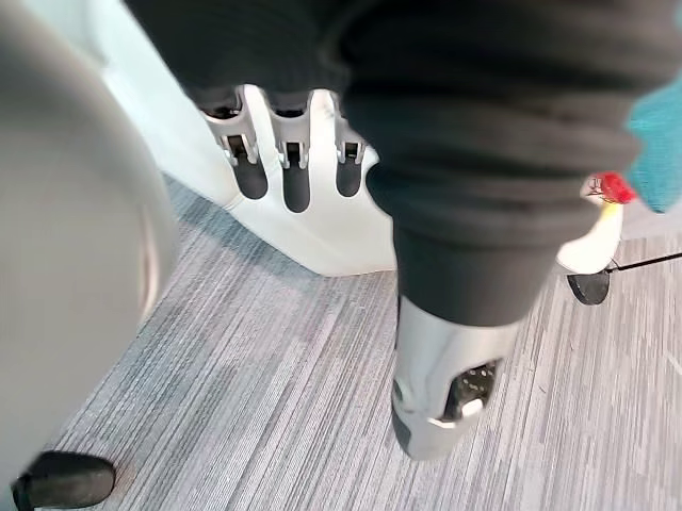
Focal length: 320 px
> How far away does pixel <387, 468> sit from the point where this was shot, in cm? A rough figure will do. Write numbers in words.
Seventy-three centimetres
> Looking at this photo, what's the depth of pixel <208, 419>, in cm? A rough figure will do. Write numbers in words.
Fifty-seven centimetres
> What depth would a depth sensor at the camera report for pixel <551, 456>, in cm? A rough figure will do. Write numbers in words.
One hundred three centimetres
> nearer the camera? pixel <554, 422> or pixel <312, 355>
Pixel <312, 355>
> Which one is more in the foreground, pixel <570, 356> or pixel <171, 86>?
Pixel <171, 86>
